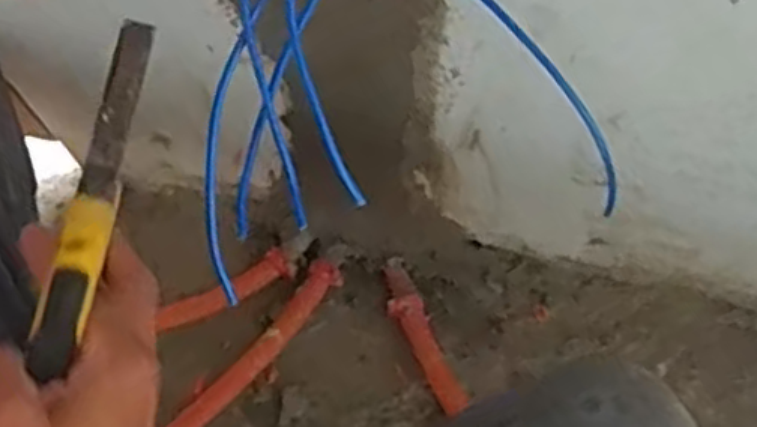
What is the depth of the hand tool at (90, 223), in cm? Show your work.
Edge pixels: (148, 23), (40, 383)
True span across the view ≈ 14.5 cm
Apparent span = √((148 − 40)² + (383 − 23)²) = 376 px
Focal length ≈ 890 px
Depth = focal length × true span / apparent span = 890 × 14.5 / 376 = 34.3 cm
